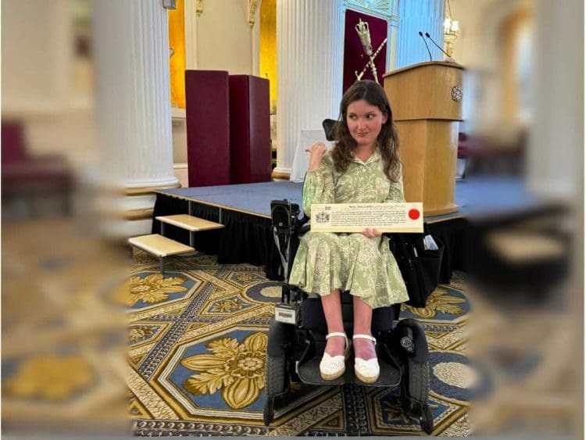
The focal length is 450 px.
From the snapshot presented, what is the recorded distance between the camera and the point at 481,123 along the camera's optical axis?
1.13ft

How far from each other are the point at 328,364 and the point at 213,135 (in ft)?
14.5

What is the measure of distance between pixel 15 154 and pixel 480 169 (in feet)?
1.19

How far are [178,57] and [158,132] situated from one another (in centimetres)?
324

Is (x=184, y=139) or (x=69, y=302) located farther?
(x=184, y=139)

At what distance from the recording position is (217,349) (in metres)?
2.26

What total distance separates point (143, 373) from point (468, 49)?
2.00 meters

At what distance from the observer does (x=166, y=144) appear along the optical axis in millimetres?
4934

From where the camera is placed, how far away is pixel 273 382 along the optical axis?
63.0 inches

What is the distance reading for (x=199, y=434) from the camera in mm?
1565

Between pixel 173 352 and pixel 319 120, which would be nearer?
pixel 173 352

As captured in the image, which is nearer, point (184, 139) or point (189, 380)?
point (189, 380)

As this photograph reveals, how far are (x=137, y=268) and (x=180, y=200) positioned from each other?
41.8 inches

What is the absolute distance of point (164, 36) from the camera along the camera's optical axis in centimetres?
476

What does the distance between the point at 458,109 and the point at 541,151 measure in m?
2.86

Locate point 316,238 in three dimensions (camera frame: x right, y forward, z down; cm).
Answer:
(9, 166, 7)

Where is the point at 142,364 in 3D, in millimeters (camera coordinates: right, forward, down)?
(-701, 2094, 673)

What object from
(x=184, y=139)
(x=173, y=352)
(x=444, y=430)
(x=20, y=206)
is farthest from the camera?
(x=184, y=139)

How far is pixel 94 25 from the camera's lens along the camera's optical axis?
0.37 meters

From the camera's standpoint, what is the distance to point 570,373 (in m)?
0.36

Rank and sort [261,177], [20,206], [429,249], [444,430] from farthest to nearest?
[261,177] > [429,249] > [444,430] > [20,206]

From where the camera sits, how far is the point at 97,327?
38 centimetres

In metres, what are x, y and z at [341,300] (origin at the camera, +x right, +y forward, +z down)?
(0.19, 1.74, 0.31)
